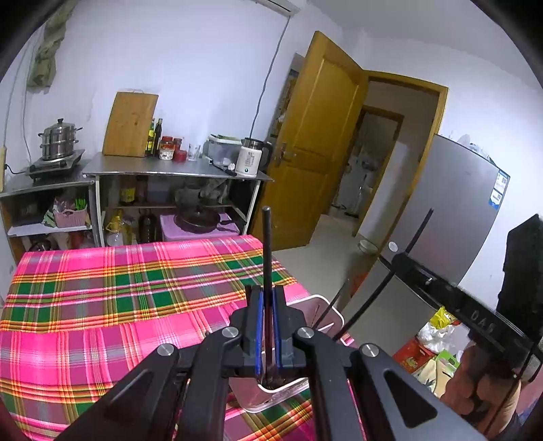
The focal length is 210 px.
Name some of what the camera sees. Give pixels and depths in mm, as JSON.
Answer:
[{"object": "pink plaid tablecloth", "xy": [102, 305], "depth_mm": 288}, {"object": "thin black chopstick", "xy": [267, 258], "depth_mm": 113}, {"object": "pale pink plastic utensil holder", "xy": [272, 395], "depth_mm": 196}]

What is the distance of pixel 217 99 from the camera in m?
1.272

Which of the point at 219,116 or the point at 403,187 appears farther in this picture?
the point at 403,187

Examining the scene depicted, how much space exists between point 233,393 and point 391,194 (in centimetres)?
299.2

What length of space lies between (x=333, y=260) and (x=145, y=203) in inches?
74.69

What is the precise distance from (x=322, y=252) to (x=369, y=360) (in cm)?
230.8

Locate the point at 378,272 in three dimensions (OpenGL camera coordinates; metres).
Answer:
(0.638, -0.205, -1.084)

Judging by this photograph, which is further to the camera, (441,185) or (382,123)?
(382,123)

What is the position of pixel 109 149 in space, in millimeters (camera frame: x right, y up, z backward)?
(-1060, 588, -994)

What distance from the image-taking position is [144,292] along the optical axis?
360mm

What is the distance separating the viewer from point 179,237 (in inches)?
47.66

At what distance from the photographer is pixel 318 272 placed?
75.53 inches

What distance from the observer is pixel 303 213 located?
77.11 inches

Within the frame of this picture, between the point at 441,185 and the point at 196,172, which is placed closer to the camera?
the point at 441,185

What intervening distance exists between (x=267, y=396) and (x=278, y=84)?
6.341 ft

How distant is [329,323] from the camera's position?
290 millimetres

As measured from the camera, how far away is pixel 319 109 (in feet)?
4.495

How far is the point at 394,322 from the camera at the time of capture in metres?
0.978
